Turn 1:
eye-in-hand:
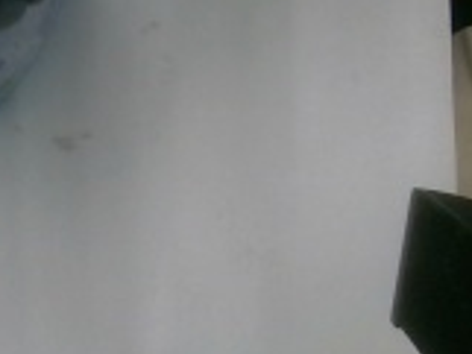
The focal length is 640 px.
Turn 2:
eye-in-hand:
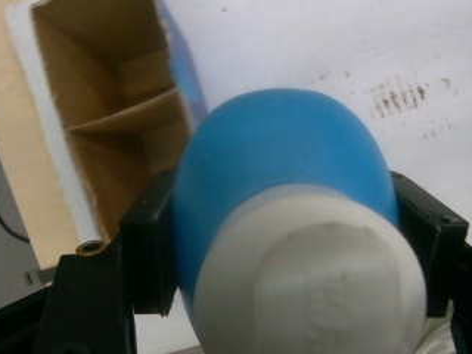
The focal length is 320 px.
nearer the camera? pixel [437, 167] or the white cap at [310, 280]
white cap at [310, 280]
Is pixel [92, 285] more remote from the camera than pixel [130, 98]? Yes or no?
no
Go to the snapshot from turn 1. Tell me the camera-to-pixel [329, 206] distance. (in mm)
280
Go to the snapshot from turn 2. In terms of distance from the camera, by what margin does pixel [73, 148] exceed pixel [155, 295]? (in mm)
180
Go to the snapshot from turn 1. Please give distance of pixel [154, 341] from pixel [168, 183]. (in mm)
69
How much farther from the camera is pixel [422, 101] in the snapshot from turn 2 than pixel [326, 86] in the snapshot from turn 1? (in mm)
116
